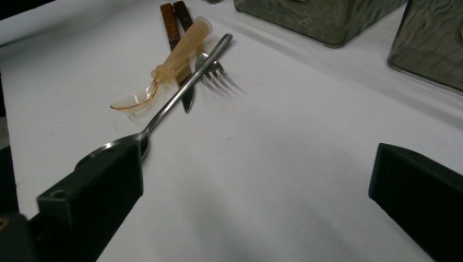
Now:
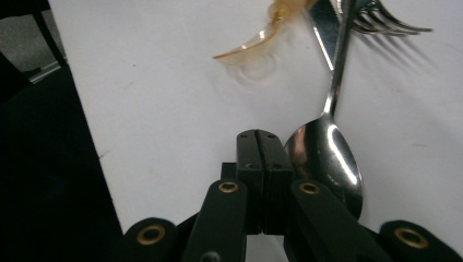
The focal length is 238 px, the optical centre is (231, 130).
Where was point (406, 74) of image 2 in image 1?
[229, 101]
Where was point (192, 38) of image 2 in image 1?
[102, 100]
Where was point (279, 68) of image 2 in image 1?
[153, 109]
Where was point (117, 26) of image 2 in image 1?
[51, 100]
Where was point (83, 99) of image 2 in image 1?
[13, 149]
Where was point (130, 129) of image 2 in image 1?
[45, 162]
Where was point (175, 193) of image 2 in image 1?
hidden
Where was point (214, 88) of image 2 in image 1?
[109, 127]
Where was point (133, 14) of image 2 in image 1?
[64, 91]
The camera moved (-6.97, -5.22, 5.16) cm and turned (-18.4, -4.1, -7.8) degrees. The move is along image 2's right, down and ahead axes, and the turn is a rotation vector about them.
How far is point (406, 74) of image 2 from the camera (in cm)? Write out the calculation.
In image 1: (229, 101)
Lens distortion: small
With the camera's turn undone = (229, 101) rotated by (18.4, 4.1, 7.8) degrees = (257, 19)
Shift in x = 257 - 406 = -149 px
Pixels from centre = 257 - 231 = 26 px
Depth = (focal length · move right - pixels from centre · move ahead) / shift = (238 · (-6.97) - 26 · 5.16) / (-149) = (-1658.86 - 134.16) / (-149) = -1793.02 / (-149) = 12.0 cm
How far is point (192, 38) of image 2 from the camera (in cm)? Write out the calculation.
In image 1: (102, 100)
Lens distortion: small
With the camera's turn undone = (102, 100) rotated by (18.4, 4.1, 7.8) degrees = (122, 1)
Shift in x = 122 - 192 = -70 px
Pixels from centre = 122 - 231 = -109 px
Depth = (focal length · move right - pixels from centre · move ahead) / shift = (238 · (-6.97) - (-109) · 5.16) / (-70) = (-1658.86 - (-562.44)) / (-70) = -1096.42 / (-70) = 15.7 cm
